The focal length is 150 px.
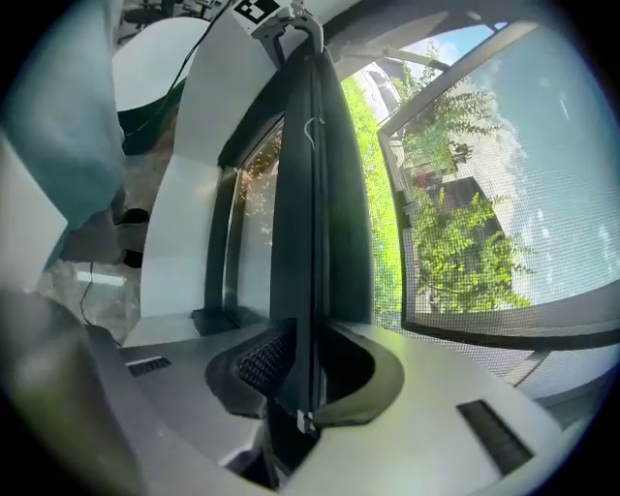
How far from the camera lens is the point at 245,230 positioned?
2.117 feet

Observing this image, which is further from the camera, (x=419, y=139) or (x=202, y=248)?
(x=202, y=248)

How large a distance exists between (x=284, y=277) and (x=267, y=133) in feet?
2.041

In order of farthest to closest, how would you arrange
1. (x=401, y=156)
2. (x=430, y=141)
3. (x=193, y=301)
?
(x=193, y=301)
(x=401, y=156)
(x=430, y=141)

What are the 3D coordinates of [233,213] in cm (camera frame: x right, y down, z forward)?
(-36.6, -15.6, 67.6)

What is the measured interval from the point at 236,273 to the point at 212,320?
0.739ft

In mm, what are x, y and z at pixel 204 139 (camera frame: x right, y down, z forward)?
(-460, -469, 493)

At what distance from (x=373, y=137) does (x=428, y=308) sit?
1.978ft

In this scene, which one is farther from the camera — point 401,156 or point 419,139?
point 401,156

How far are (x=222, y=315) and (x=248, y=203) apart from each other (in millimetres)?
517

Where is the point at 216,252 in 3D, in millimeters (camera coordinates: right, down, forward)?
(-427, 33, 623)

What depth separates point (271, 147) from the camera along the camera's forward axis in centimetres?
55.9

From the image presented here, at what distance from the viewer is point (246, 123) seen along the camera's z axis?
0.450m

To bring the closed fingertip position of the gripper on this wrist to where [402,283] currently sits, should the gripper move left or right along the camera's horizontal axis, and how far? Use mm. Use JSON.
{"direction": "right", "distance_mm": 266}

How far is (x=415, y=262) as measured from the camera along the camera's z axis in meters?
0.348

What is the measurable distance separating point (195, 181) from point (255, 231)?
0.436 meters

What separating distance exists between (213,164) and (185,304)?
0.715m

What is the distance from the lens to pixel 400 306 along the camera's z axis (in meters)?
0.353

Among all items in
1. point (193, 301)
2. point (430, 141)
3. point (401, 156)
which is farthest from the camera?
point (193, 301)

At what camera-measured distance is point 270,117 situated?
436 mm

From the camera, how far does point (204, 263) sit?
0.599 metres

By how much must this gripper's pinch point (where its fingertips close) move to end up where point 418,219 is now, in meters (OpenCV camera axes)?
(0.309, -0.124, 0.242)

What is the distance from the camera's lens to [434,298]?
289mm

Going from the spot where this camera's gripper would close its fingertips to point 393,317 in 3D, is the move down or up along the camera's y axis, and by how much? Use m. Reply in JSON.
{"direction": "down", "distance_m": 0.154}

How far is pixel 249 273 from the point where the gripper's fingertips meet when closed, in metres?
0.520

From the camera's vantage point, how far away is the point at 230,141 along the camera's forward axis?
530 mm

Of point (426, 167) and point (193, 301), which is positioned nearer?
point (426, 167)
